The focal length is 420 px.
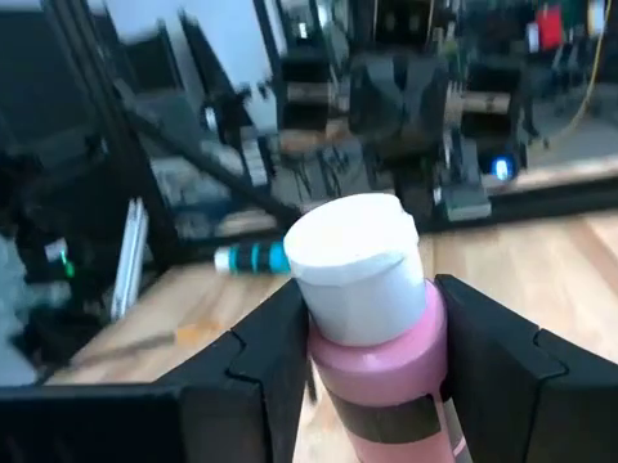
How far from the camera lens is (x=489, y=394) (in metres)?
0.07

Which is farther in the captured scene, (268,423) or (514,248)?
(514,248)

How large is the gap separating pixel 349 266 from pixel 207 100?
158.9cm

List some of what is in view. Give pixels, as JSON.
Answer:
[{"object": "dark label band", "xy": [389, 421]}]

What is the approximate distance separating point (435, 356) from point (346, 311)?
0.070 feet

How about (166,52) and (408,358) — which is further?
(166,52)

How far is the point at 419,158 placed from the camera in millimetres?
463

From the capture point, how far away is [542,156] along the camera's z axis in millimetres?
2929

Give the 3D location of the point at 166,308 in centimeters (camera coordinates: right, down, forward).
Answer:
(-16.8, 9.1, 51.2)

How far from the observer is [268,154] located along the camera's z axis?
1730mm

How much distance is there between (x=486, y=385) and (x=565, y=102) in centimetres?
465.6

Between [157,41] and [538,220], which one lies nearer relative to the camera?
[538,220]

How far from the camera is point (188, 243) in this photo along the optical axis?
0.64m

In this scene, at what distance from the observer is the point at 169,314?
496mm

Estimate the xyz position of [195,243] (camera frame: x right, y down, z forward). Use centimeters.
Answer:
(-16.8, 1.8, 63.9)

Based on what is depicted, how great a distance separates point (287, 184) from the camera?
5.875 feet

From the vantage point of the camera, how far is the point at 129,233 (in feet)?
1.88

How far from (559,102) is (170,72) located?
139.02 inches
